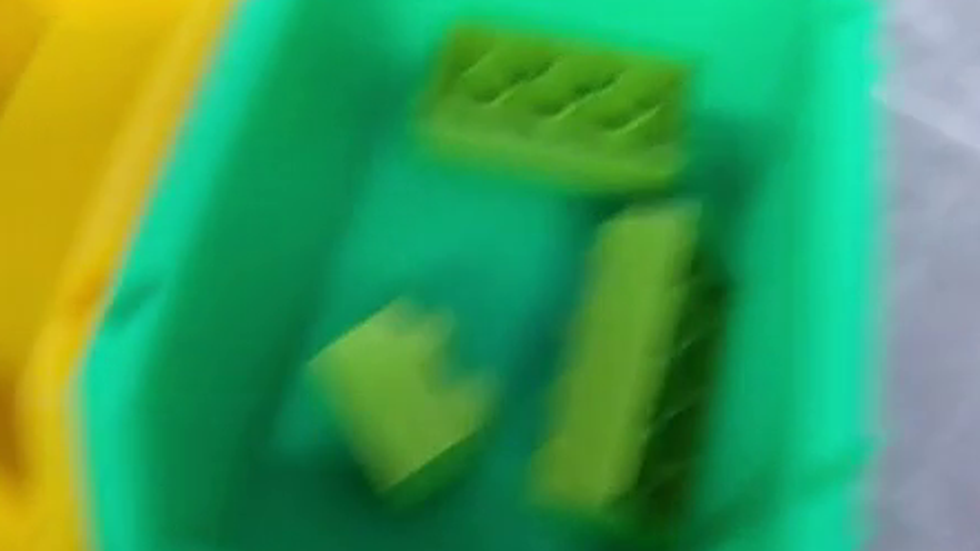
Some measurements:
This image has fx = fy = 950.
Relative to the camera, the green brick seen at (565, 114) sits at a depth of 21cm.
